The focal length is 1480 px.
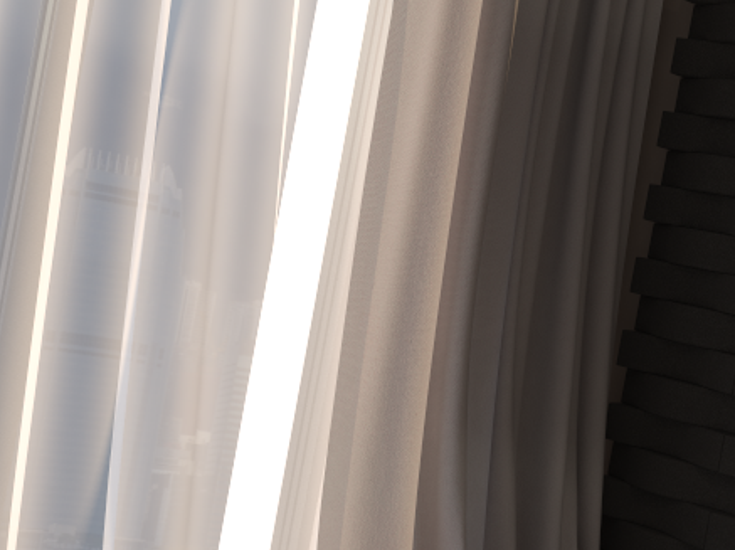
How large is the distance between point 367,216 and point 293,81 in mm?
341

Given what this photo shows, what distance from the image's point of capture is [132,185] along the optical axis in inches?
111

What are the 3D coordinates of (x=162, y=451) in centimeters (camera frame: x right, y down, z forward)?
(-39, 34, 303)

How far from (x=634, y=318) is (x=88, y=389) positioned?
65.8 inches

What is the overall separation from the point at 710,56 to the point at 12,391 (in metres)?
2.00

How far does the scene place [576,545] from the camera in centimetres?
377

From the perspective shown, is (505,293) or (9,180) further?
(505,293)

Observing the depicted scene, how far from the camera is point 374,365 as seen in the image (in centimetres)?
341

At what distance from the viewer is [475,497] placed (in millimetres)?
3585

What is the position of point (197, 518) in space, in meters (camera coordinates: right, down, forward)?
(-0.34, 0.50, 3.17)

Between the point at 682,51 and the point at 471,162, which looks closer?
the point at 471,162

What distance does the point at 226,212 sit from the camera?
10.1 ft

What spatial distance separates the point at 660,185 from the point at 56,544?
1.80 metres

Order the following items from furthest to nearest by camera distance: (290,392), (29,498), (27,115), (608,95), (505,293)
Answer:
(608,95) > (505,293) > (290,392) > (29,498) > (27,115)

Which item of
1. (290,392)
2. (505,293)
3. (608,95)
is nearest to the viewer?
(290,392)

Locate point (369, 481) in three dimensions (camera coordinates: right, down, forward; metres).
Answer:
(0.01, 0.47, 3.44)

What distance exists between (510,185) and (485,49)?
34 centimetres

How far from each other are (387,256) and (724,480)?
105 cm

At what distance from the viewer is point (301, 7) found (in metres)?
3.16

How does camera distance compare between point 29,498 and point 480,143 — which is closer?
point 29,498

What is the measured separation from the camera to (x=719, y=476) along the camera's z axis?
3.68 meters

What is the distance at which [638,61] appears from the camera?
3.93 meters

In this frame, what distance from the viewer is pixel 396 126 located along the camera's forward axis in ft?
10.9
